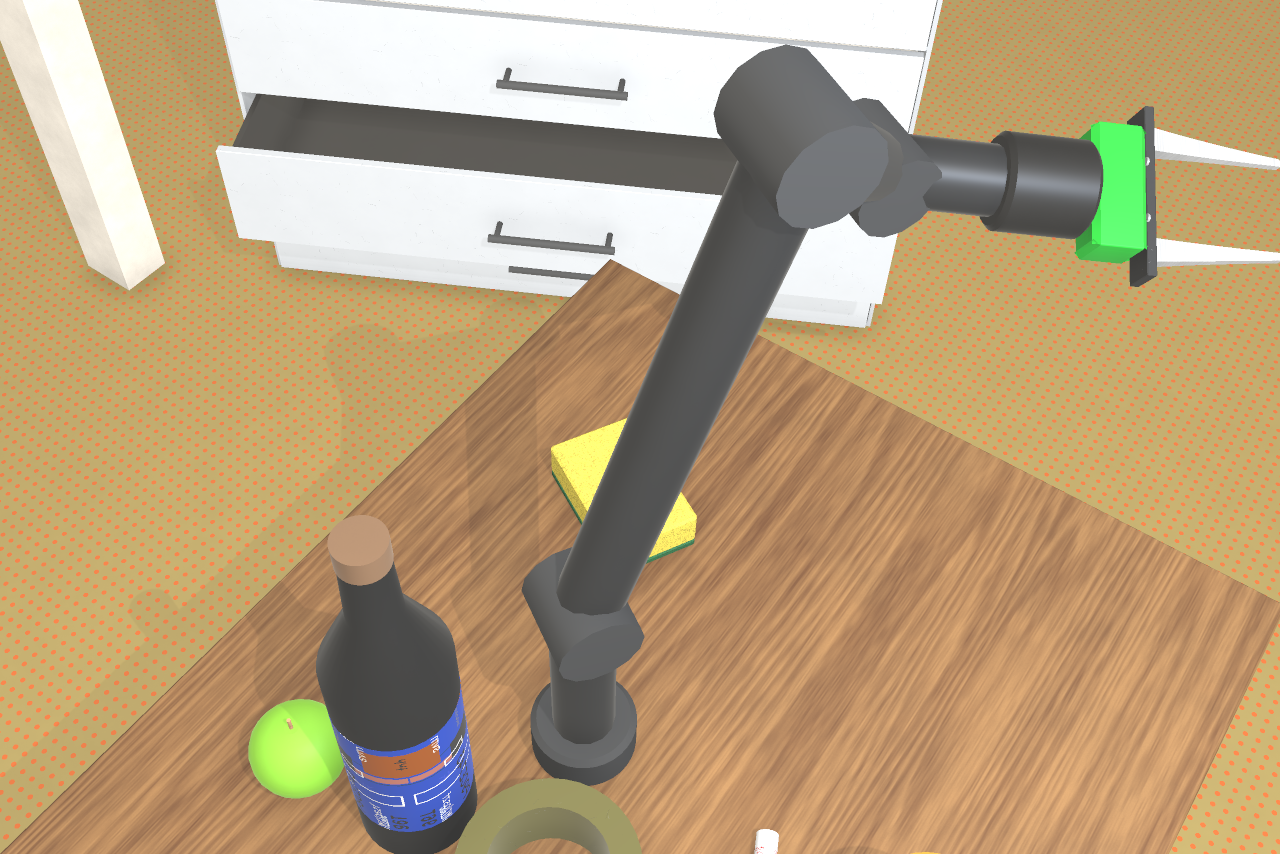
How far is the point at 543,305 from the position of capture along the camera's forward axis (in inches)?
83.52

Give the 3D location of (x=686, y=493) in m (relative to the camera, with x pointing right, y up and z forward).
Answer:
(0.036, -0.051, 1.080)

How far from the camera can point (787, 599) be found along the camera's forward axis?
40.25 inches

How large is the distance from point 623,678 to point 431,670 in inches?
9.85

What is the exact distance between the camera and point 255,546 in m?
1.838

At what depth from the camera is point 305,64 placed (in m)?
1.843

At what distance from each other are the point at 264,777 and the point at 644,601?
289 mm

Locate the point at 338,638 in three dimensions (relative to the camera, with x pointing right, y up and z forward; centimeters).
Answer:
(-15.8, -11.1, 73.8)

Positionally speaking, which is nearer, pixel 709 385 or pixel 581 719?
pixel 709 385

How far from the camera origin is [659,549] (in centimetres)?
103.1

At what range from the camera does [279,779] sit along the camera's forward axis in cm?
88.1

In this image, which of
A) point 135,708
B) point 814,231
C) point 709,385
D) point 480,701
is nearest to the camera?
point 709,385

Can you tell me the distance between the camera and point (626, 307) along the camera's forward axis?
3.941 feet

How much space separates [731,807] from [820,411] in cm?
34.8

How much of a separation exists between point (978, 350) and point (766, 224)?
1544mm

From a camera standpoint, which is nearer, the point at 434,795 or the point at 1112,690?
the point at 434,795

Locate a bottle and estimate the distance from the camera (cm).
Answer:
[395, 700], 74.6 cm

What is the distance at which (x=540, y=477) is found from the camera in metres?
1.086
